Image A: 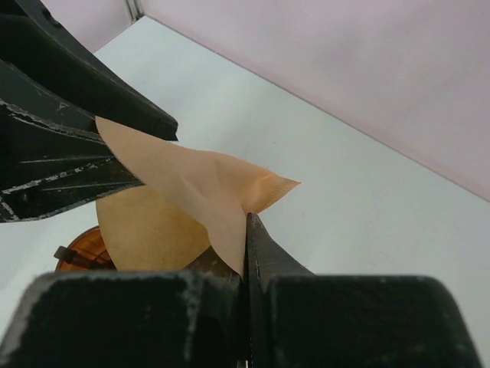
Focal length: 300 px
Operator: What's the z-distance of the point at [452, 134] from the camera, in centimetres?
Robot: 52.4
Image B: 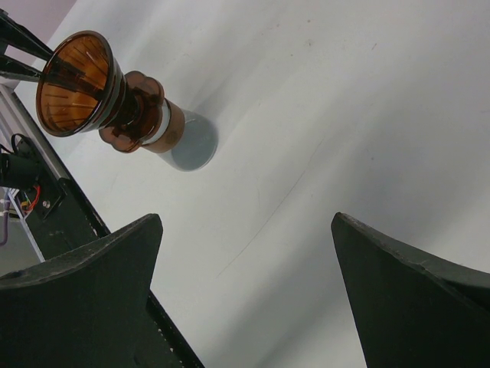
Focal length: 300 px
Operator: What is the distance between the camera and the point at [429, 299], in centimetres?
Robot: 7.1
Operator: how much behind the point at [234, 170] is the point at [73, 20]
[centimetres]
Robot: 22.2
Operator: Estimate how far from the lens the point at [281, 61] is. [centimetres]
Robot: 43.6
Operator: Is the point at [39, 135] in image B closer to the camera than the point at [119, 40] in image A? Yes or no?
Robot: yes
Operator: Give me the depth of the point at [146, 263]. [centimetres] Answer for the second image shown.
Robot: 13.0
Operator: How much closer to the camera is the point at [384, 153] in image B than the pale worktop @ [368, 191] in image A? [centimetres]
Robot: 21.9
